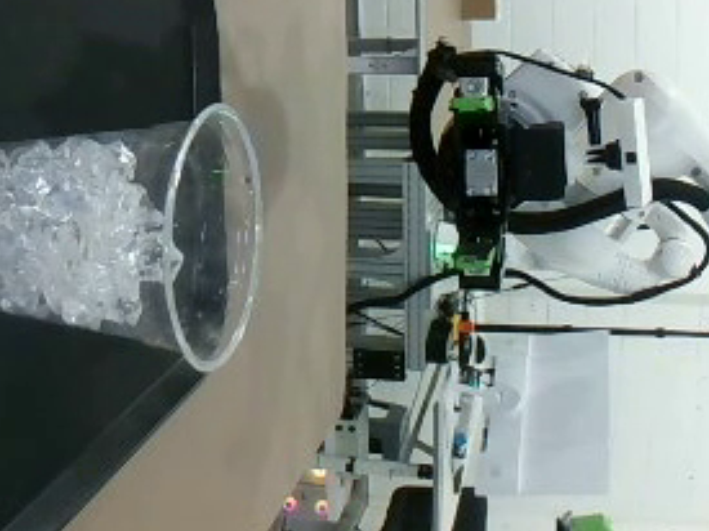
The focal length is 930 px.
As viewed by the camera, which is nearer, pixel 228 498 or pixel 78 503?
pixel 78 503

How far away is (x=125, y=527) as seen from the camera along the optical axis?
0.491 m

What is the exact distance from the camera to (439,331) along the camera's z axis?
7.341ft

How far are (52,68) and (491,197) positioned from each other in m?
0.315

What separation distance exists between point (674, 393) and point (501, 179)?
10.658 ft

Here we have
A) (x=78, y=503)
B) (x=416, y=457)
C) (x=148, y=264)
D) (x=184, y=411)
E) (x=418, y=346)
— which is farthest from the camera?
(x=416, y=457)

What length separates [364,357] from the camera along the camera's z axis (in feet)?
7.885

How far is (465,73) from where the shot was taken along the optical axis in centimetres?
58.1

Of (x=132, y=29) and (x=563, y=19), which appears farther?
(x=563, y=19)

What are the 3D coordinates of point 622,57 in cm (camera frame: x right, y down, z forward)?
(102.6, -79.5, 340.0)

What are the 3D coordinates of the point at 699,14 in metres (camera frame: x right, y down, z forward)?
(1.303, -0.950, 3.262)

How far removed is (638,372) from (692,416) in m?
0.293

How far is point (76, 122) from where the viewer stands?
0.410 m

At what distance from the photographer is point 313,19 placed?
30.34 inches

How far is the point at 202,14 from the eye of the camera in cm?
52.0

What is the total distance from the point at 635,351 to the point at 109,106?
3454 millimetres

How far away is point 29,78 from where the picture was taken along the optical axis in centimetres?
37.1

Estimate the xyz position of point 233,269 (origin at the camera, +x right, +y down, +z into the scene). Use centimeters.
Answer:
(-4.7, 0.1, 35.6)

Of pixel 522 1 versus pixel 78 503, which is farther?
pixel 522 1

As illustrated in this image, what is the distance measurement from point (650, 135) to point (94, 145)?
1.654 ft

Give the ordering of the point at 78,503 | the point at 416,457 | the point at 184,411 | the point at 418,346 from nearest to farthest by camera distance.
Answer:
the point at 78,503 < the point at 184,411 < the point at 418,346 < the point at 416,457

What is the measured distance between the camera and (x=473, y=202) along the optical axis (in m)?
0.606

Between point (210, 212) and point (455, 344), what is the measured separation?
2.023 metres
